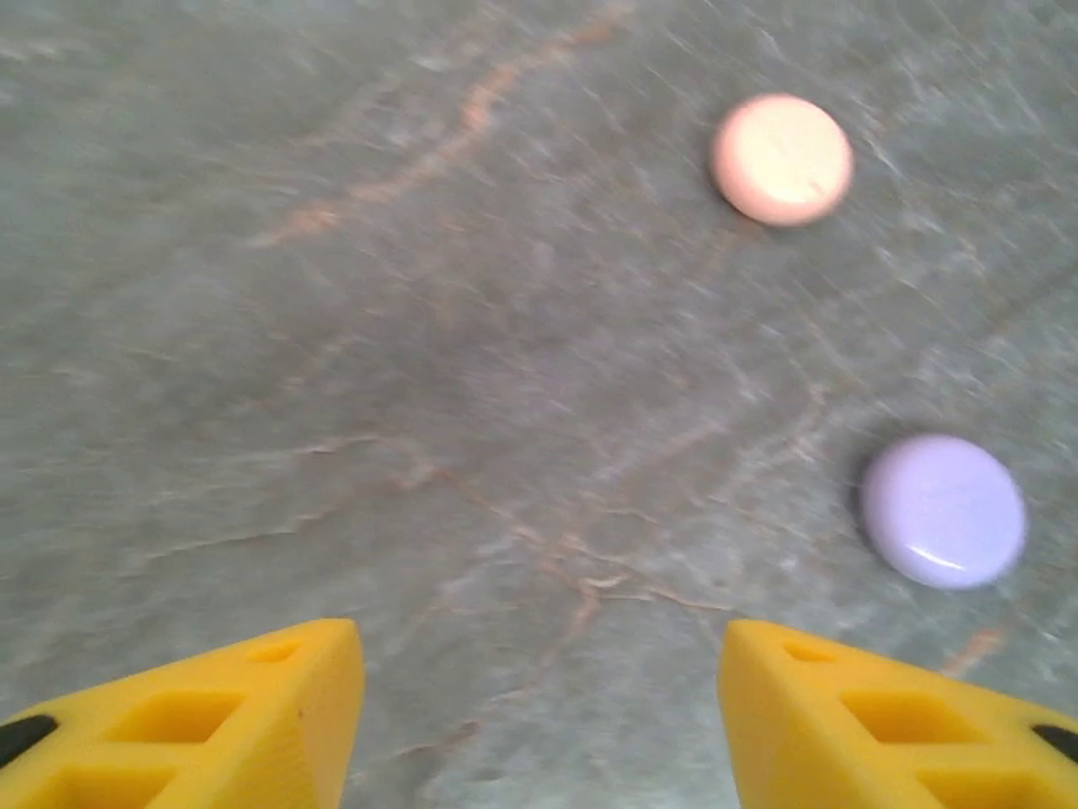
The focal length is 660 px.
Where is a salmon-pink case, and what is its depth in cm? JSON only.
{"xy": [780, 159], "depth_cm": 23.3}
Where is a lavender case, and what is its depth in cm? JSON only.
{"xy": [944, 511], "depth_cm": 20.8}
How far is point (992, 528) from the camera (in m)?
0.206
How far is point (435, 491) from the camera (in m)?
0.218
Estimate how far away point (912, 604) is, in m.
0.218
